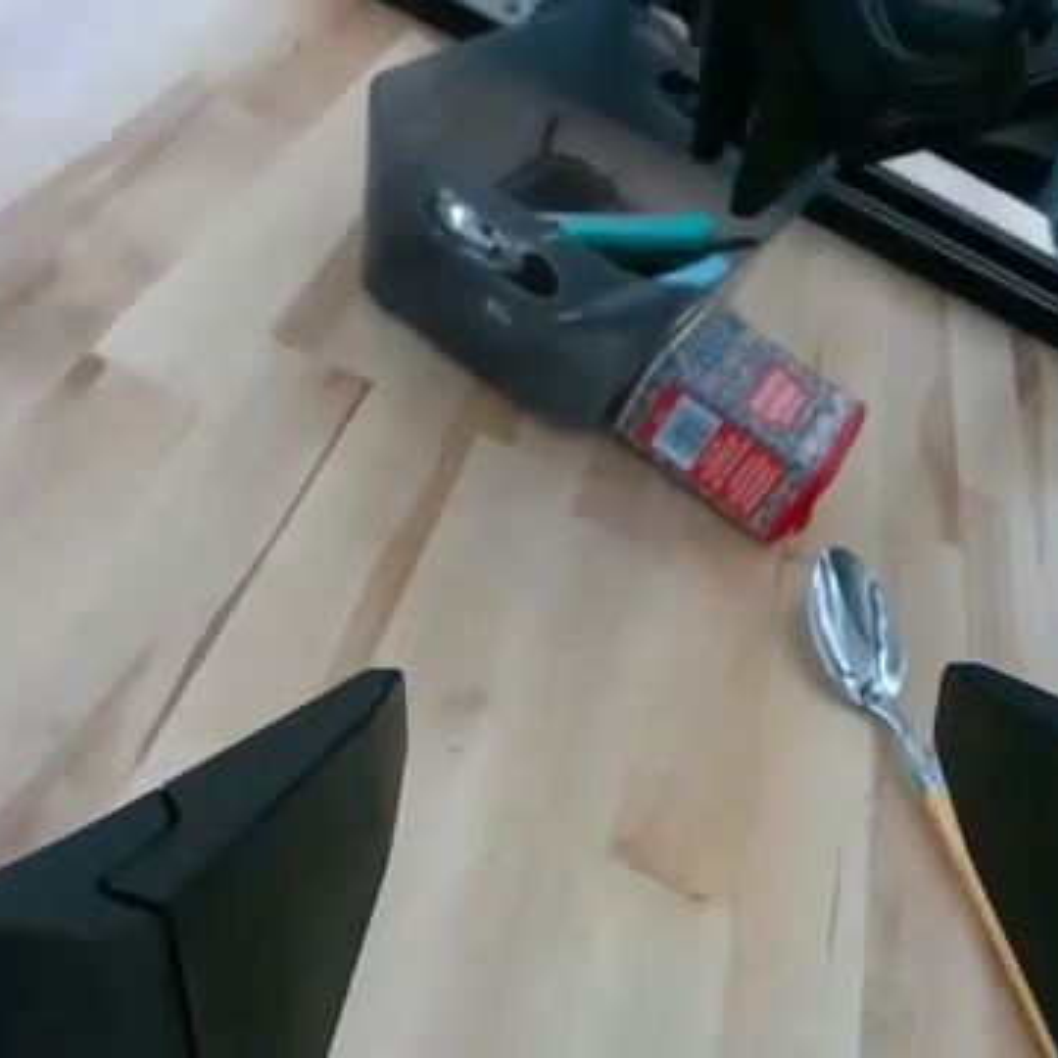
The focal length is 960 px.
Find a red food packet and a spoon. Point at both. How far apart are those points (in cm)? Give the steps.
Red food packet: pixel (742, 421), depth ≈ 36.3 cm
Spoon: pixel (847, 606), depth ≈ 36.7 cm
Gap in the image plane ≈ 8.2 cm
Depth gap = 36.7 - 36.3 = 0.4 cm
Straight-line distance = √(gap in the image plane² + depth gap²) = √(8.2² + 0.4²) = 8.2 cm
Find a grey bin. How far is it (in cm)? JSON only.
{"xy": [533, 121], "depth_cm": 47.4}
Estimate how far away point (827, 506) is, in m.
0.419
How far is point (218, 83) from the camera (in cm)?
43.4
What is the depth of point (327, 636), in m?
0.293
